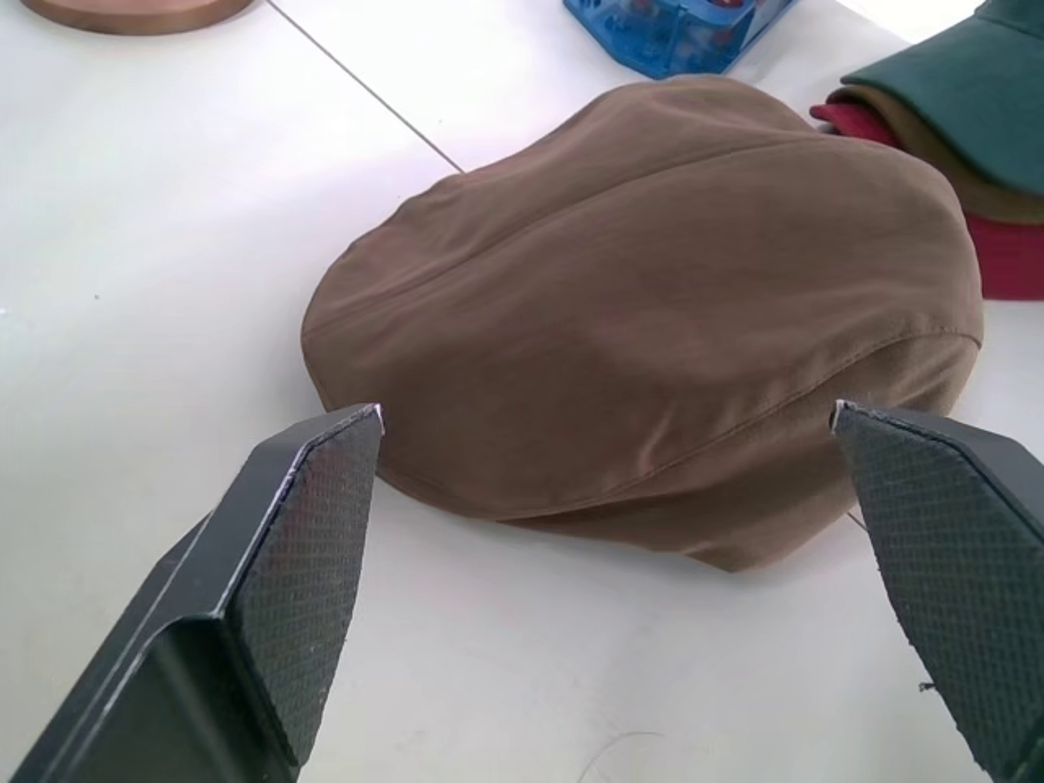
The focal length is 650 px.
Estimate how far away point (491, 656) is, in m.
0.227
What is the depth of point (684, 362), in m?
0.197
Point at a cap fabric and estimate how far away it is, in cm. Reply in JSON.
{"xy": [610, 330], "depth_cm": 20.5}
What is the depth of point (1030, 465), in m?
0.072
